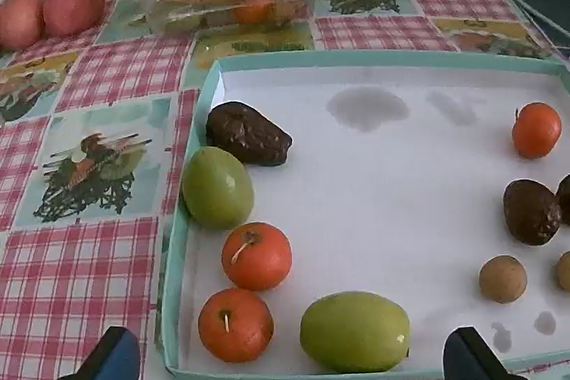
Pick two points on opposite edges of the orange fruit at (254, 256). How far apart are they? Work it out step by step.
Physical size: about 3.5 cm
Edge pixels: (221, 256), (291, 256)
Apparent size = 291 - 221 = 70 px
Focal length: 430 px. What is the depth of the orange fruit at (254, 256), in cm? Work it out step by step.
Depth = focal length * physical size / apparent size = 430 * 3.5 / 70 = 21.5 cm
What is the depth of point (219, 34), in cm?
39.1
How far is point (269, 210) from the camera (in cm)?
25.7
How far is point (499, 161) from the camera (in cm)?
27.0
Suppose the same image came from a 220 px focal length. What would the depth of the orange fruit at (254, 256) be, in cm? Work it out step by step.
Depth = focal length * physical size / apparent size = 220 * 3.5 / 70 = 11.0 cm
